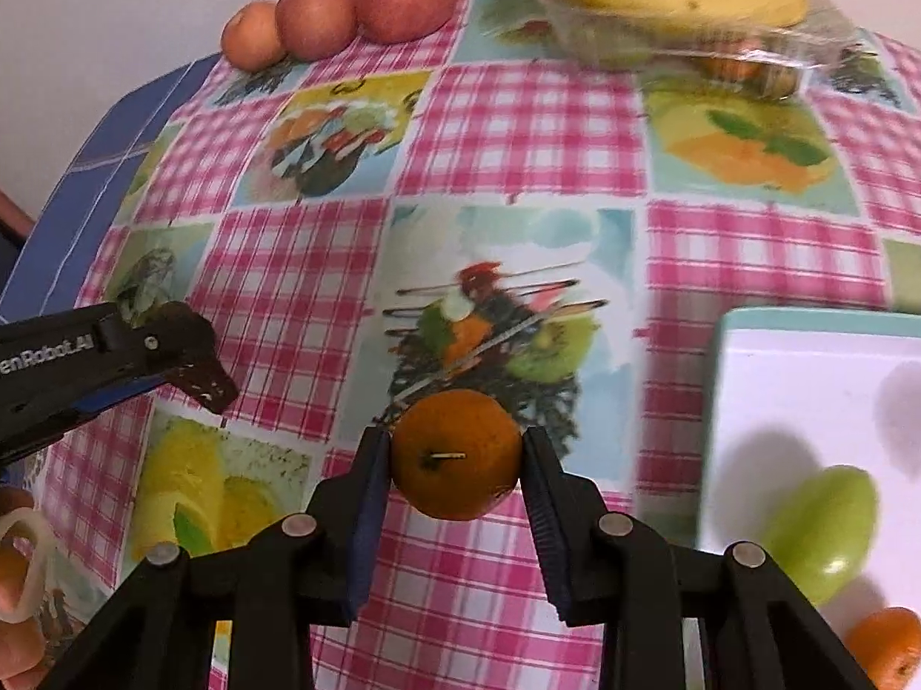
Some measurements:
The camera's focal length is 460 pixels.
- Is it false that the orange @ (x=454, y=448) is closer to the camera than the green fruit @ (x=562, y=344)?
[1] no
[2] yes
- [1] no
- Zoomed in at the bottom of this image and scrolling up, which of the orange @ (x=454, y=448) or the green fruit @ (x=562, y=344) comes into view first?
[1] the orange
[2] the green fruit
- [1] the orange
